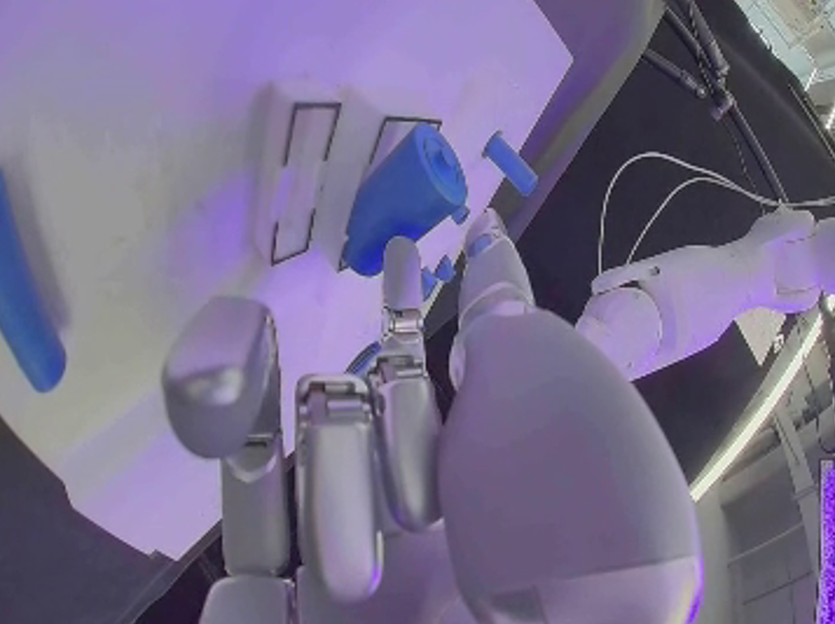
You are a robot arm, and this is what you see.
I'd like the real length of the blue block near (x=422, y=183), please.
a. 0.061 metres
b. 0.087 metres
a
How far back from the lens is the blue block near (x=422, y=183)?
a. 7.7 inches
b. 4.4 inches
b
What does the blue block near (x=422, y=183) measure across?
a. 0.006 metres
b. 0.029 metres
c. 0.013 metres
b
